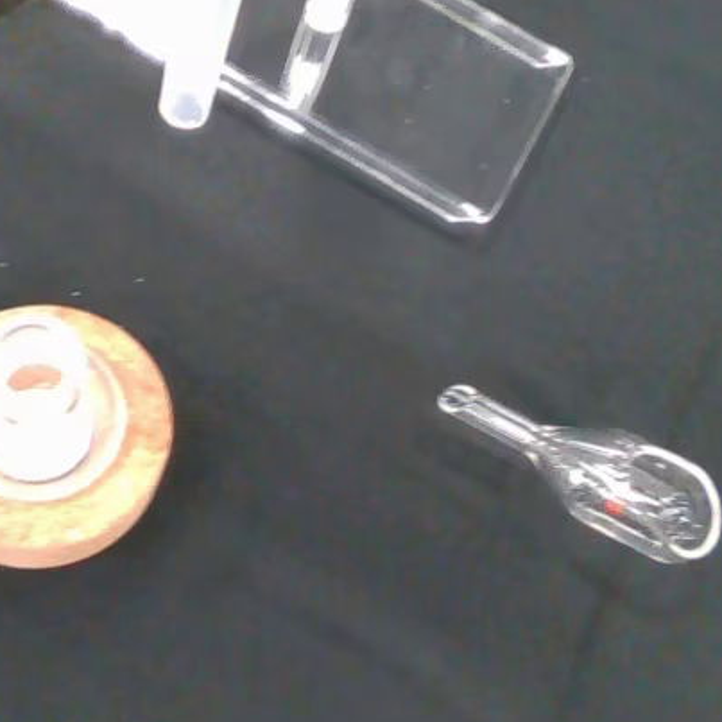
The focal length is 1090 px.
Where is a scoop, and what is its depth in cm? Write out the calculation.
Pixel: (604, 482)
Edge pixels: (439, 394), (719, 534)
Size in pixels = sqrt((719 - 439)^2 + (534 - 394)^2) = 313 px
Actual size ≈ 11.2 cm
Distance from the camera = focal length * actual size / size in pixels = 1090 * 11.2 / 313 = 39.0 cm
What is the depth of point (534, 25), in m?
0.482
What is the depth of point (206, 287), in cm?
39.9
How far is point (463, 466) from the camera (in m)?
0.395
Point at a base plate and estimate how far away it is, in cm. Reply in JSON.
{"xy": [443, 94], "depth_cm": 45.6}
